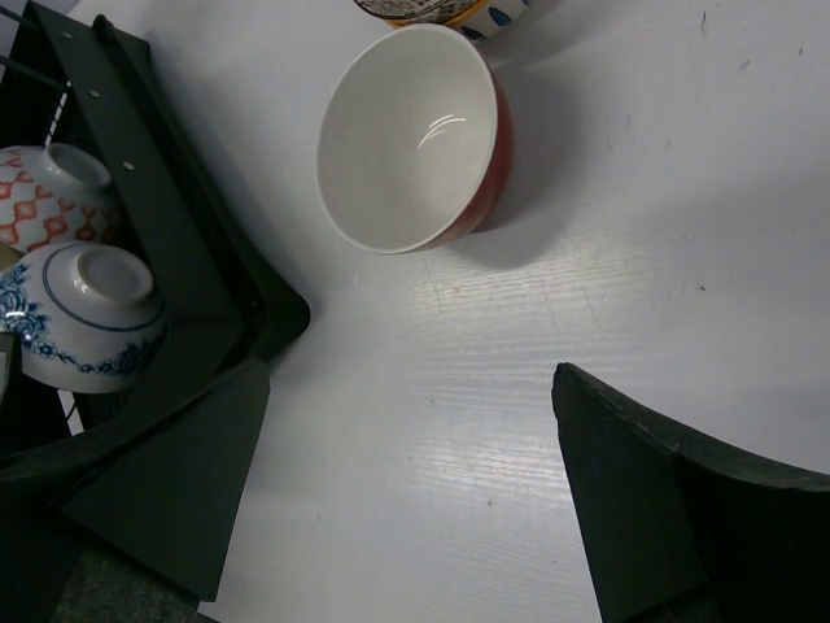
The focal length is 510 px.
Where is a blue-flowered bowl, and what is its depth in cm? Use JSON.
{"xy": [82, 304], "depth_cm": 32.2}
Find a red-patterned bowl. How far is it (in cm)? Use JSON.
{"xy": [416, 135], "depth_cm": 31.9}
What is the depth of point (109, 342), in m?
0.329
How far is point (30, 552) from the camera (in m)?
0.062
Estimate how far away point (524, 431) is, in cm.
28.1
